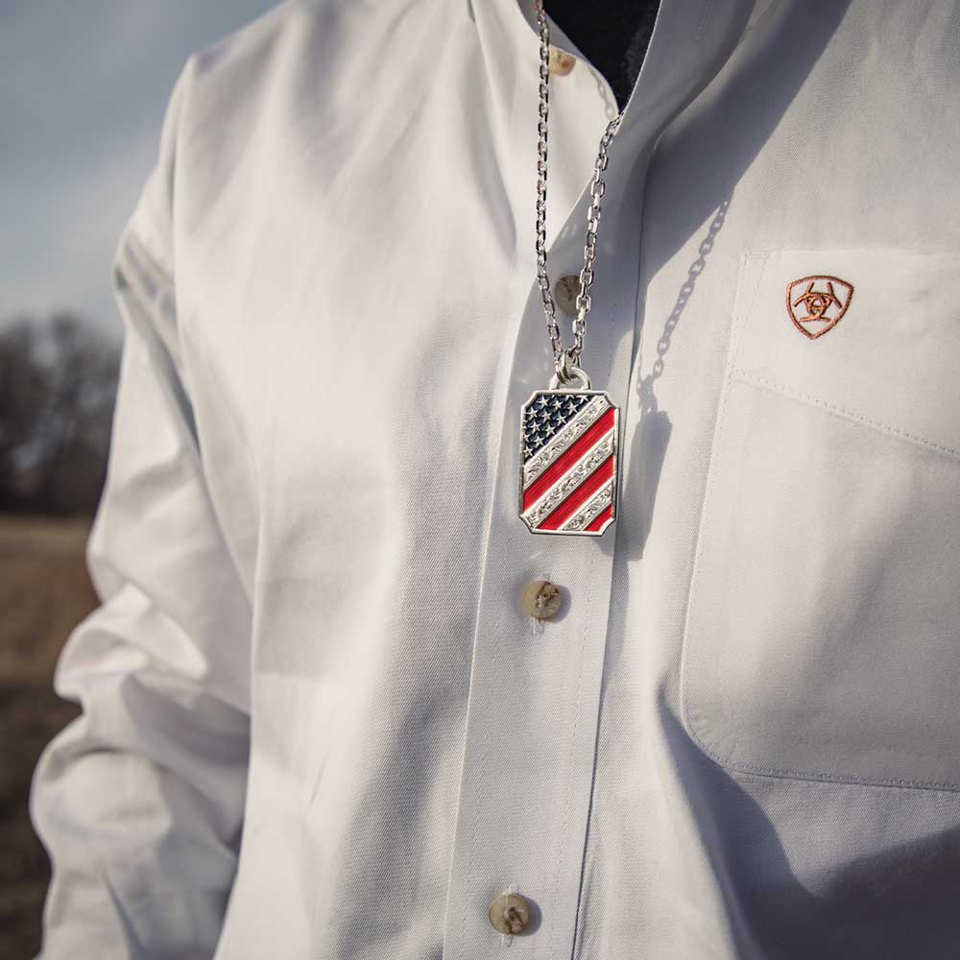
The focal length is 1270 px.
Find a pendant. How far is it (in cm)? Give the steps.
Location: (569, 459)
Edges: (567, 532), (573, 367)
Apparent size = √((573 − 567)² + (532 − 367)²) = 165 px
Real size ≈ 4.4 cm
Distance = focal length × real size / apparent size = 1270 × 4.4 / 165 = 33.9 cm
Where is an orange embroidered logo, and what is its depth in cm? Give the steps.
Location: (818, 303)
Edges: (791, 319), (852, 284)
Apparent size = √((852 − 791)² + (319 − 284)²) = 70 px
Real size ≈ 1.9 cm
Distance = focal length × real size / apparent size = 1270 × 1.9 / 70 = 34.5 cm
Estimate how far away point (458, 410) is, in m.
0.356
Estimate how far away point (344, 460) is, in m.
0.364
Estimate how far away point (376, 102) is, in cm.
40.9
